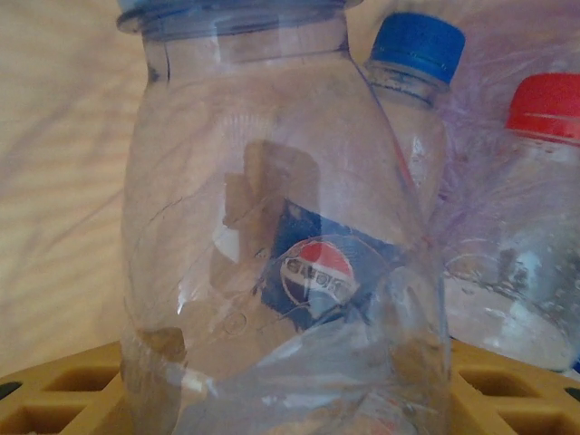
The depth of the spot at (555, 284) is 12.5 centimeters.
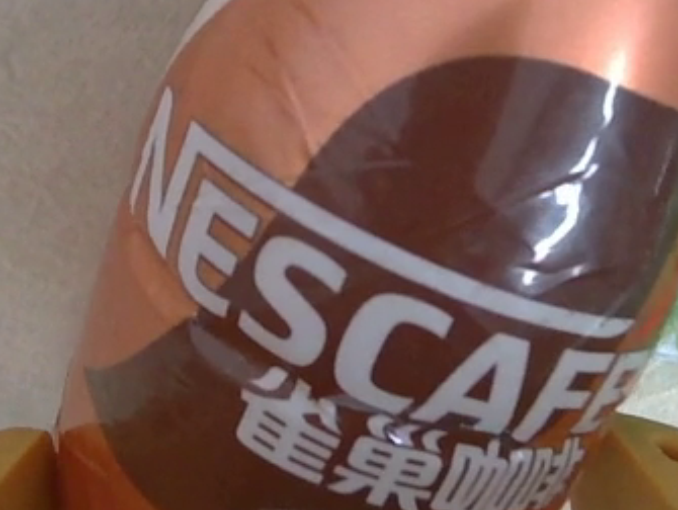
The depth of the spot at (531, 359) is 6.6 centimeters.
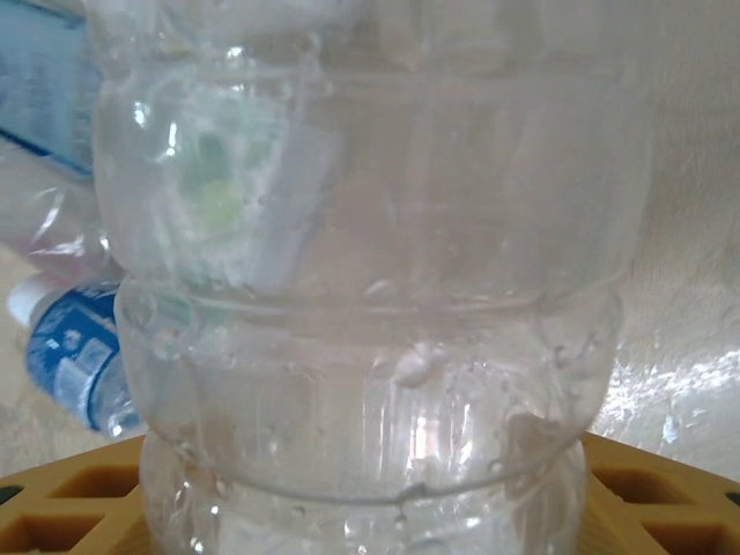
The depth of the spot at (75, 497) is 6.7 centimeters.
